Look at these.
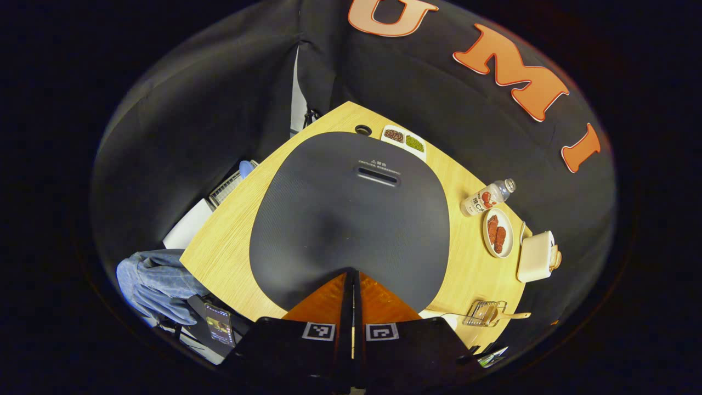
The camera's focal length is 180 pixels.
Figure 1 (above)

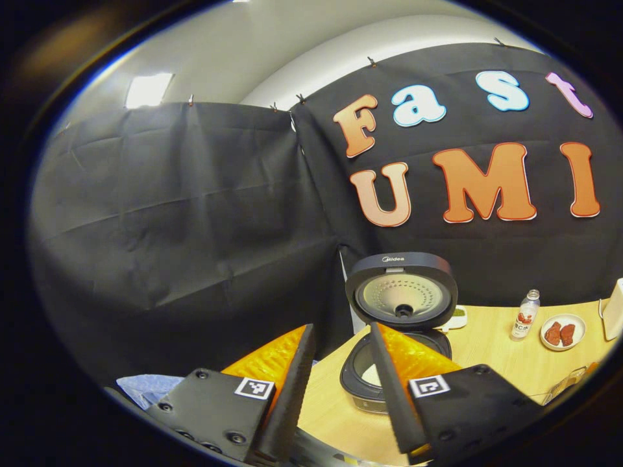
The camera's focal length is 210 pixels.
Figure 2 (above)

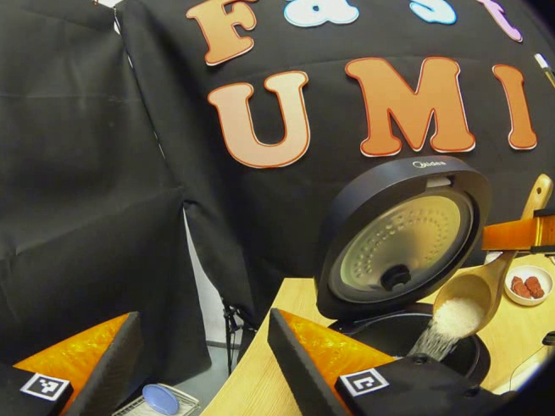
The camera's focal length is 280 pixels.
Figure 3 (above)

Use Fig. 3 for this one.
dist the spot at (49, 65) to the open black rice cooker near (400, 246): 0.922 m
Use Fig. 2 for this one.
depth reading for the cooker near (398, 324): 0.414 m
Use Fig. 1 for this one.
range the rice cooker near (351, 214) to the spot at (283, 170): 0.093 m
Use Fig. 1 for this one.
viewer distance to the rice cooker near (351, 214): 0.180 m
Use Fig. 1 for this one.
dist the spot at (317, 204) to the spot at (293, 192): 0.030 m
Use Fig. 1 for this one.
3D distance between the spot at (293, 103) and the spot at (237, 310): 1.186 m
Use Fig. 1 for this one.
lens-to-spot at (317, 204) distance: 0.176 m
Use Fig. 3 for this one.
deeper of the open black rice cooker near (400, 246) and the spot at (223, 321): the spot at (223, 321)
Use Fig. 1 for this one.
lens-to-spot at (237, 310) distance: 0.234 m
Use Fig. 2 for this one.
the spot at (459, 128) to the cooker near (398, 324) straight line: 0.760 m
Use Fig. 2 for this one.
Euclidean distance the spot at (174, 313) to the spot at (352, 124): 1.232 m
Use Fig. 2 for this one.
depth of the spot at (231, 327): 0.751 m
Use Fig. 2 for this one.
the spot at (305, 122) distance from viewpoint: 1.145 m
